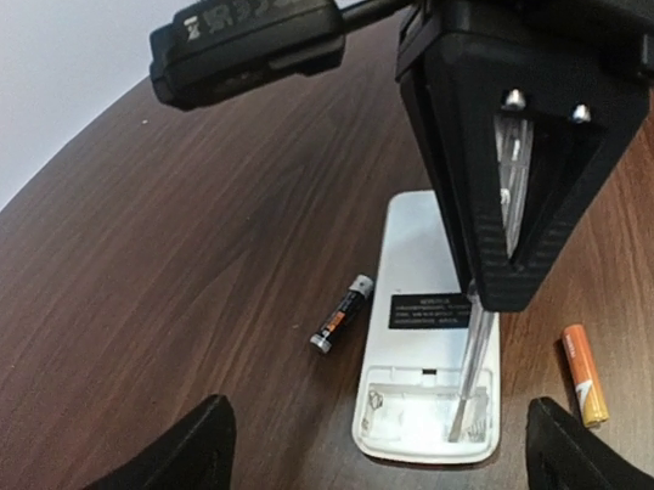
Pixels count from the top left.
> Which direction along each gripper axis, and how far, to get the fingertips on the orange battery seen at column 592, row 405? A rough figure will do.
right by 8 centimeters, down by 3 centimeters, forward by 2 centimeters
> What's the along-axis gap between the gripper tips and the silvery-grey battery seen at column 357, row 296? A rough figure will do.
about 9 centimeters
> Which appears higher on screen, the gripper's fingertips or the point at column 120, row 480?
the gripper's fingertips
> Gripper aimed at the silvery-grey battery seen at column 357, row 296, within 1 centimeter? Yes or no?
no
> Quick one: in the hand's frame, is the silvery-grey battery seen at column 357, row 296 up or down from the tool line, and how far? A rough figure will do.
down by 3 centimeters
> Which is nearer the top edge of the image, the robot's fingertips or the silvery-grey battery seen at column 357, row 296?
the silvery-grey battery seen at column 357, row 296
